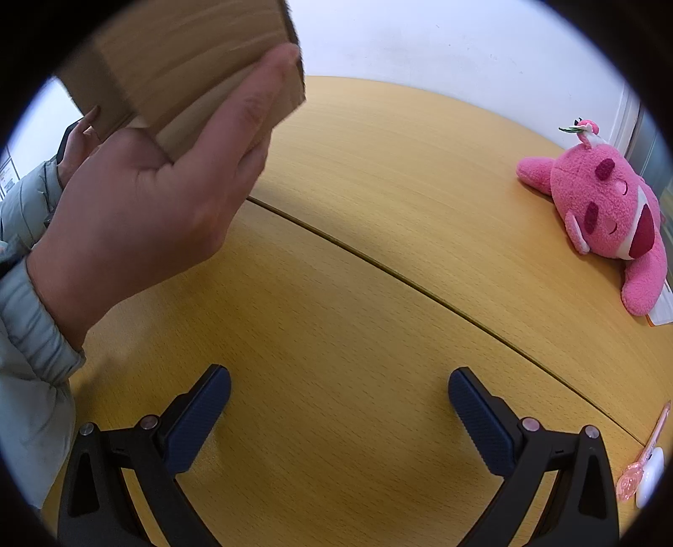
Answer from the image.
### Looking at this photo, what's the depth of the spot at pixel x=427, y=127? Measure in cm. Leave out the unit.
37.4

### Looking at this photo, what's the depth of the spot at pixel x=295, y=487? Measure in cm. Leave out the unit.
9.8

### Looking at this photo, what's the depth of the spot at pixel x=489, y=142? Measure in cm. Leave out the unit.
36.1

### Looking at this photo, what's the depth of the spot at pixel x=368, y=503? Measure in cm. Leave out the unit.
9.2

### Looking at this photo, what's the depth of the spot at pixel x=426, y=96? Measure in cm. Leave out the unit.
57.0

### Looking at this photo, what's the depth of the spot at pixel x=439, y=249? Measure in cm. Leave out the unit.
19.0

